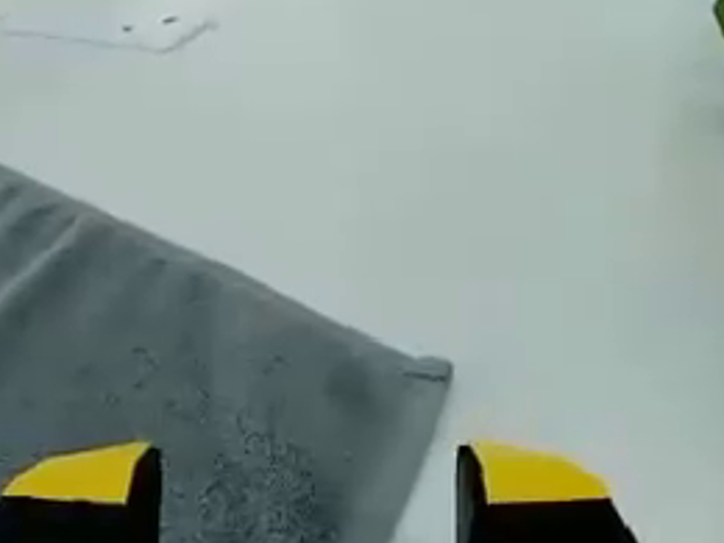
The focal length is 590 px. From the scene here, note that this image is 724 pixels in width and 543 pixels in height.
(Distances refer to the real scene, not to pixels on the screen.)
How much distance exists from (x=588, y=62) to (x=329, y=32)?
17.2 cm

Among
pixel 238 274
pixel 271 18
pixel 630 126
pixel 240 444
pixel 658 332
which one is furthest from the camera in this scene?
pixel 271 18

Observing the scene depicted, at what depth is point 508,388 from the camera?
18.6 cm

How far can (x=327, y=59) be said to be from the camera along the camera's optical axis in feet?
1.12

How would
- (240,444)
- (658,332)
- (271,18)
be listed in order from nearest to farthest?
(240,444)
(658,332)
(271,18)

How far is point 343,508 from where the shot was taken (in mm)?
160

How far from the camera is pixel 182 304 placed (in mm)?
212

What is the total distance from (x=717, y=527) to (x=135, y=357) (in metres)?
0.20

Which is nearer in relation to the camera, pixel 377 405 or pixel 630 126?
pixel 377 405

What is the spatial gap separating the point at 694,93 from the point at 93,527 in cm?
36.3

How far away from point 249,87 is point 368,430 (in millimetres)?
220

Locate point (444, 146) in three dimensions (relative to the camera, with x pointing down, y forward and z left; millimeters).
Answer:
(-59, 275, -40)

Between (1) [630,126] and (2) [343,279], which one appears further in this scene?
(1) [630,126]

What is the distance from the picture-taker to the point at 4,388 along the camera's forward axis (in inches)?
7.16

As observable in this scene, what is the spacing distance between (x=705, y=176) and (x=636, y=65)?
113 millimetres

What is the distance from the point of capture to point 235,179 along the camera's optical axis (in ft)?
0.86

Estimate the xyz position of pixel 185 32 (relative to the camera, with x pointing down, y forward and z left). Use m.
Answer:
(-0.171, 0.382, 0.125)

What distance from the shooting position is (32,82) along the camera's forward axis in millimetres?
349

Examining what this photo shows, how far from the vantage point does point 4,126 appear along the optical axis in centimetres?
30.9

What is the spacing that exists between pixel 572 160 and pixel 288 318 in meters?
0.15

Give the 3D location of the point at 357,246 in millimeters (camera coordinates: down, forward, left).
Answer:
(-10, 231, 2)

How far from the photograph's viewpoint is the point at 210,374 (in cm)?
19.1

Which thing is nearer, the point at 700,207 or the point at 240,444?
the point at 240,444
